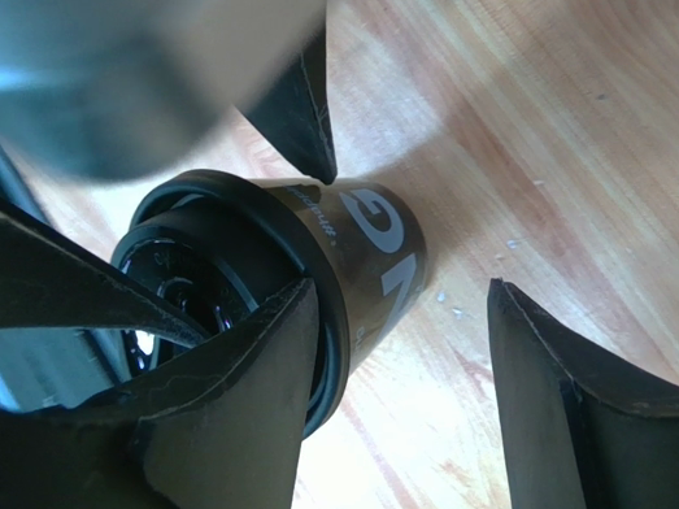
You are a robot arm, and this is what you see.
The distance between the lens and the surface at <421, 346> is 253mm.
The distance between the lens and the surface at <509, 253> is 219mm.
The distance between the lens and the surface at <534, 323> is 105mm.
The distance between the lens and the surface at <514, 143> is 206mm.
